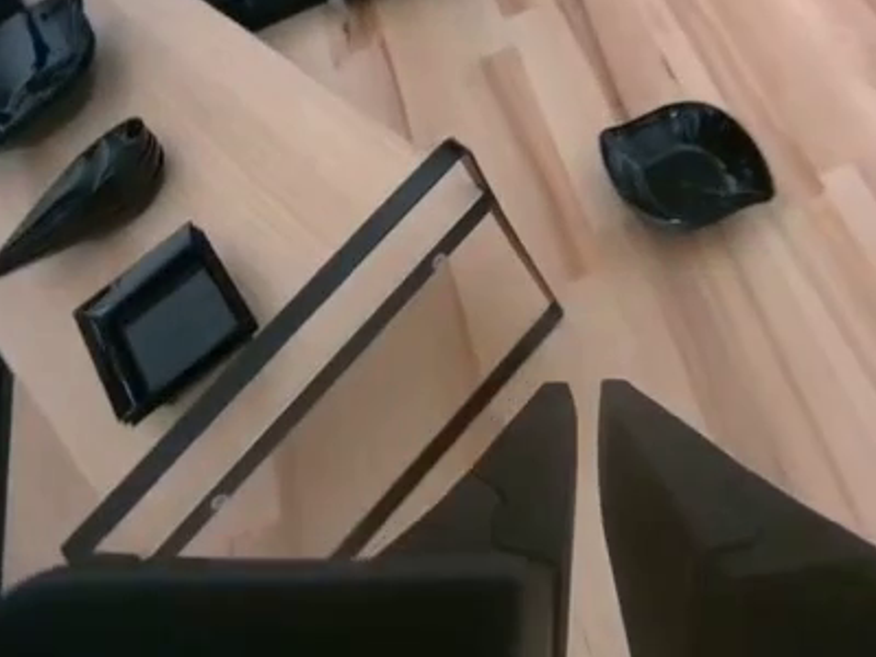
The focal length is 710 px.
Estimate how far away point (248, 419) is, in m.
0.281
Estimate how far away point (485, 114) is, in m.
0.509
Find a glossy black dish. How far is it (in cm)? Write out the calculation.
Location: (167, 320)
Opposite edges: (99, 371), (228, 274)
Span in the image = √((228 − 99)² + (371 − 274)²) = 161 px
Physical span ≈ 6.4 cm
Depth = focal length × physical span ÷ span in the image = 710 × 6.4 ÷ 161 = 28.2 cm
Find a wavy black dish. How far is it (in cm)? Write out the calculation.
Location: (684, 160)
Opposite edges: (620, 193), (750, 139)
Span in the image = √((750 − 620)² + (193 − 139)²) = 141 px
Physical span ≈ 8.0 cm
Depth = focal length × physical span ÷ span in the image = 710 × 8.0 ÷ 141 = 40.3 cm
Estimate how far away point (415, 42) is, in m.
0.556
